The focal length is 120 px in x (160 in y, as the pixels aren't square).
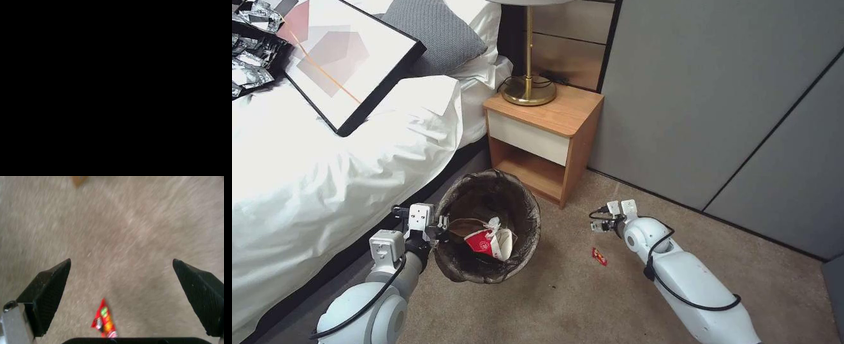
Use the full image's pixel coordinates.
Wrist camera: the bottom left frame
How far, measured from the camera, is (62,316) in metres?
0.298

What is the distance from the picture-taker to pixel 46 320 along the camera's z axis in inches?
3.04

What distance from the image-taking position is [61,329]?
0.950 ft

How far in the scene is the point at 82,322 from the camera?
0.295 meters

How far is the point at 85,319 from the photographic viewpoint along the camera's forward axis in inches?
11.66

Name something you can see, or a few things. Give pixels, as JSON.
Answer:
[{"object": "wrapper", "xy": [105, 319]}]

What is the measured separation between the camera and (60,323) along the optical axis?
0.962 feet

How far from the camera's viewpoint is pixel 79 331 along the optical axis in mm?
294

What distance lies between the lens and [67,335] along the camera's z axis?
29.0 cm
